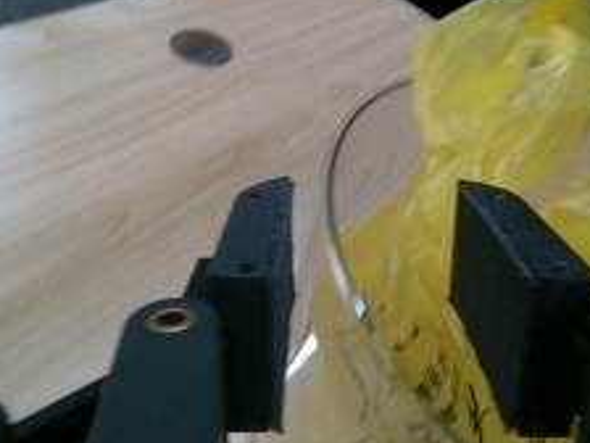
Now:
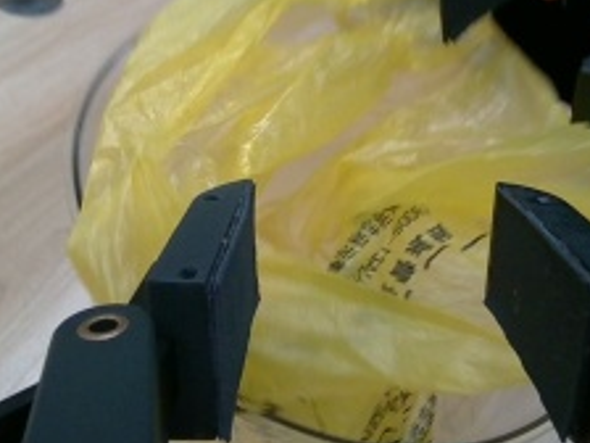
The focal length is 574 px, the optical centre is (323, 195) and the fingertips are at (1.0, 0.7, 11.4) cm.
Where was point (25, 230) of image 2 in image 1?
[189, 264]
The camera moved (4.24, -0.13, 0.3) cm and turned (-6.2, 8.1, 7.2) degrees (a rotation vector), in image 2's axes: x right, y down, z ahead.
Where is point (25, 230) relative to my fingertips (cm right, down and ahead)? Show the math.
In image 1: (189, 264)
Lens distortion: small
With the camera's turn undone = (189, 264) rotated by (6.2, -8.1, -7.2) degrees = (108, 225)
Shift in x = 108 - 25 = 83 px
Pixels from centre = 108 - 323 = -215 px
Depth = (focal length * move right - pixels from centre * move ahead) / shift = (574 * 4.24 - (-215) * 0.3) / 83 = (2433.76 - (-64.5)) / 83 = 2498.26 / 83 = 30.1 cm
Right of the camera = (x - centre x) * depth / focal length = (25 - 323) * 30.1 / 574 = -15.6 cm
Down from the camera = (y - centre y) * depth / focal length = (230 - 195) * 30.1 / 574 = 1.8 cm
From the fingertips = (right, down, depth) - fingertips = (-15.6, 1.8, 30.1) - (1.0, 0.7, 11.4) = (-16.6, 1.1, 18.7) cm
Between the fingers? no
